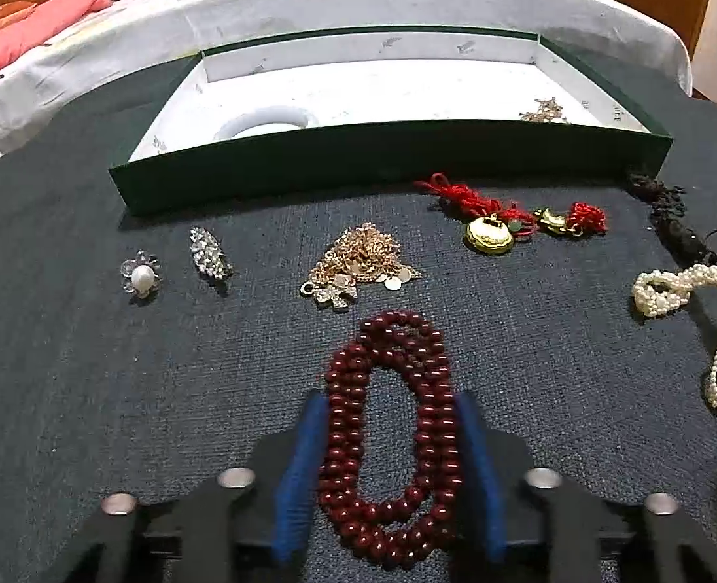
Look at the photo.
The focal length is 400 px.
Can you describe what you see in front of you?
My gripper is over a dark cloth with a looped string of dark red beads between its fingers, and other jewellery and an open green box with a white inside lie beyond.
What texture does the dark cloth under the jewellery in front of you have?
It has a visible woven texture.
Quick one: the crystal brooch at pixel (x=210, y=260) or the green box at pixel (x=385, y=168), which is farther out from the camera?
My answer is the green box.
